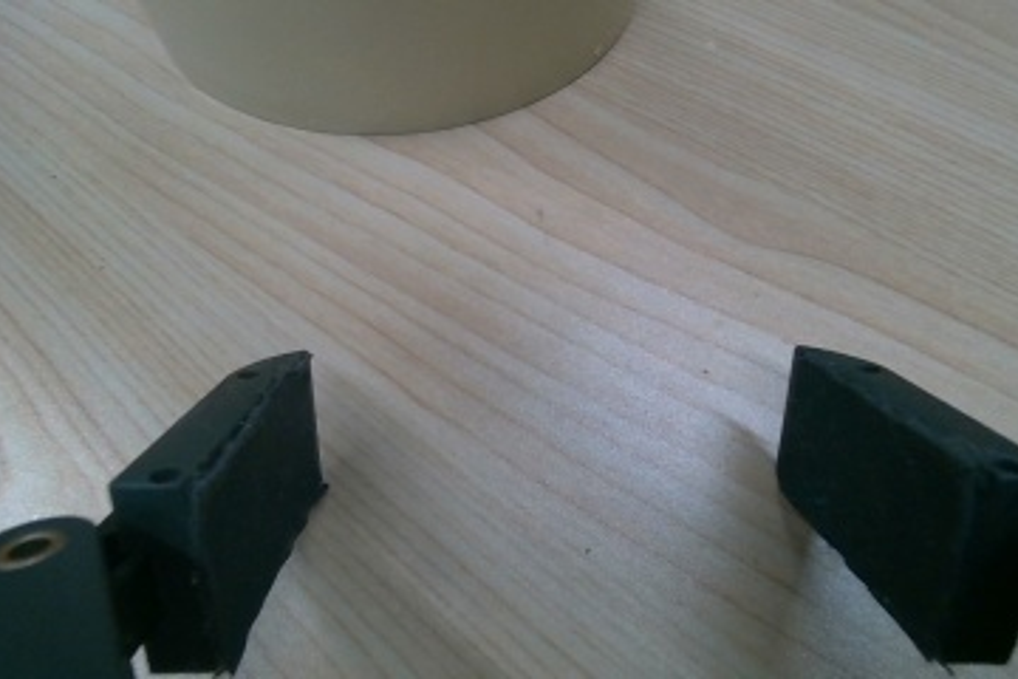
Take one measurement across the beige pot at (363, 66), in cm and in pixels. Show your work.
Physical size ≈ 9.8 cm
Edge pixels: (179, 66), (589, 66)
Size in the image = 589 − 179 = 410 px
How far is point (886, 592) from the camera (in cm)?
6.9
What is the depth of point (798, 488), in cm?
9.4
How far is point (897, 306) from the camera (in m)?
0.12
